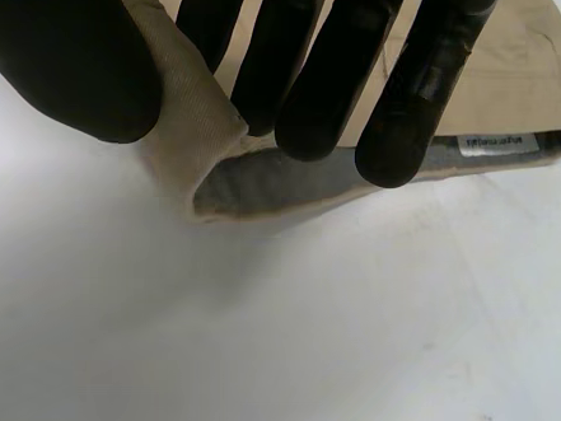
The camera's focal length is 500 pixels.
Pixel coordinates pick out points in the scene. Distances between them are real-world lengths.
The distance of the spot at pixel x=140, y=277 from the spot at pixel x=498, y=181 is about 0.23 m.
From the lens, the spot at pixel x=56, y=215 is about 0.19 m away.
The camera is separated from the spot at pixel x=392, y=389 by 0.24 m.
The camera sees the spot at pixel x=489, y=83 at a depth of 0.34 m.
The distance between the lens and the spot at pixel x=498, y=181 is 0.32 m.
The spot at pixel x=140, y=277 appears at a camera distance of 0.20 m.
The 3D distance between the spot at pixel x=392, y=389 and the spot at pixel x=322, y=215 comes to 0.09 m.
